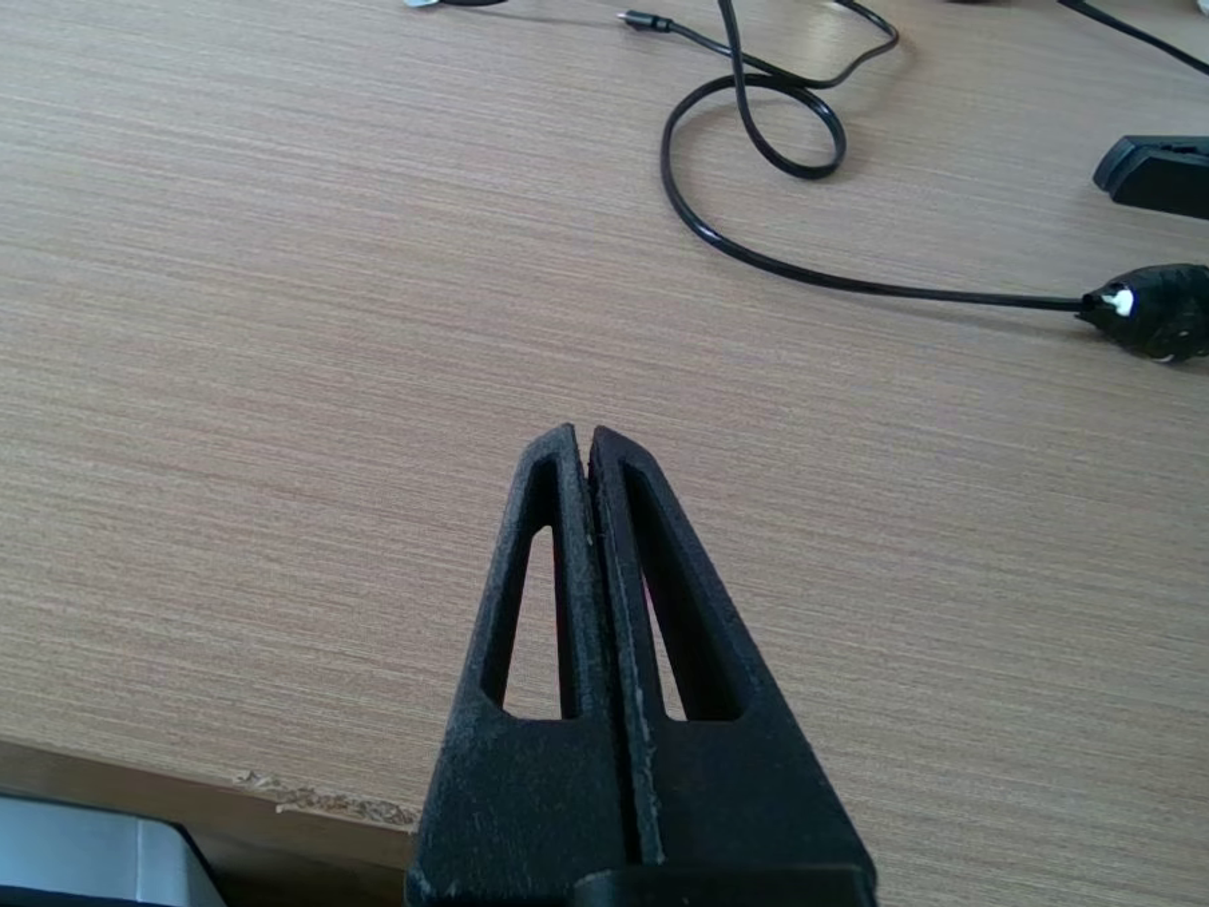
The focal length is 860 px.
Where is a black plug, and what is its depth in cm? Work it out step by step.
Location: (1162, 311)
Edges: (1152, 266), (1176, 362)
Size in the image = √((1176 − 1152)² + (362 − 266)²) = 99 px
Physical size ≈ 3.5 cm
Distance from the camera = focal length × physical size / size in the image = 860 × 3.5 / 99 = 30.4 cm
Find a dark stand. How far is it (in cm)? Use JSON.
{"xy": [1189, 181], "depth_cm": 34.7}
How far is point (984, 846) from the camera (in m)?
0.188
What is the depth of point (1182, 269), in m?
0.290
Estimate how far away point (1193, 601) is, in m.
0.237
